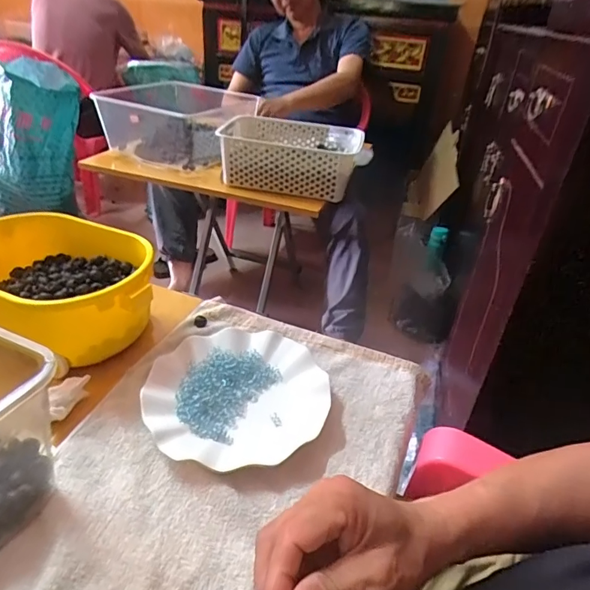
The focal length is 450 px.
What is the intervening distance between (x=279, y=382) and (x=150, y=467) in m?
0.155

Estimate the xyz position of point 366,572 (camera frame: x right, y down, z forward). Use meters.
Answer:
(0.042, 0.161, 0.260)

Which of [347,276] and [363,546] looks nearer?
[363,546]

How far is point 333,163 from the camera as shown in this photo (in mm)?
920

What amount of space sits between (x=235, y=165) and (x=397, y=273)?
65.3cm

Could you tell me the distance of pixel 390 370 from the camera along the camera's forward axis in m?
0.522

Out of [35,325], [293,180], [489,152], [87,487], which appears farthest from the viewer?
[489,152]

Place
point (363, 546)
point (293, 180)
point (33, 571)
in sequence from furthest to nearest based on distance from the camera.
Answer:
point (293, 180), point (33, 571), point (363, 546)

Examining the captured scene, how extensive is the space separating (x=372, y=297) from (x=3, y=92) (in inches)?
49.99

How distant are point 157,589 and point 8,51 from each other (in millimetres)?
1763

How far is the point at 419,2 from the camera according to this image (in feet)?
5.123

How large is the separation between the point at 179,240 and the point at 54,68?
79.4cm

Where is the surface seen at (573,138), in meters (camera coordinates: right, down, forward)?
(0.405, -0.227, 0.651)

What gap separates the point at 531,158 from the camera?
0.681m

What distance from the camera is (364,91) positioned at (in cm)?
151.6

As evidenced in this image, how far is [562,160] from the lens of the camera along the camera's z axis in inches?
25.58

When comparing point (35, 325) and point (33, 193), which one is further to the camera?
point (33, 193)

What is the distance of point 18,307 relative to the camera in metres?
0.421

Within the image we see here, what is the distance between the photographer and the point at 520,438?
740 mm

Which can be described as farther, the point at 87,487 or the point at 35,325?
the point at 35,325

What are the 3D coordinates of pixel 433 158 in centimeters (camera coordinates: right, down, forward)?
(54.0, -53.3, 175.2)

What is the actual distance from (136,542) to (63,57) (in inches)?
76.19

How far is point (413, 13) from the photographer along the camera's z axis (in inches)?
64.11
